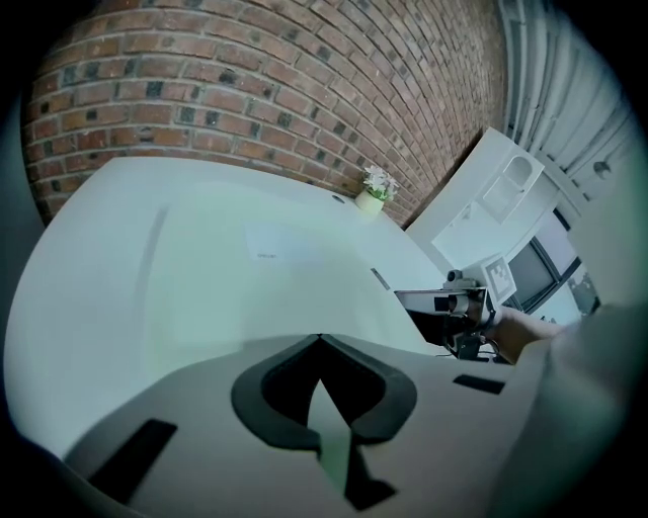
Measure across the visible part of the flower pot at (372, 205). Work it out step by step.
Actual size ~ 12.0 cm
Opposite edges: (358, 196), (380, 211)
Size in pixels = sqrt((380 - 358)**2 + (211 - 196)**2) = 27 px
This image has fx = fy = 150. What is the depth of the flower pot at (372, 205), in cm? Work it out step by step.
Depth = focal length * actual size / size in pixels = 150 * 12.0 / 27 = 66.7 cm
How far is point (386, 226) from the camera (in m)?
0.68
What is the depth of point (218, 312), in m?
0.13
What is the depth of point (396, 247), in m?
0.55
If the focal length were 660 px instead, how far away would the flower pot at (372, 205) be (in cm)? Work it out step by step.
Depth = focal length * actual size / size in pixels = 660 * 12.0 / 27 = 293.3 cm
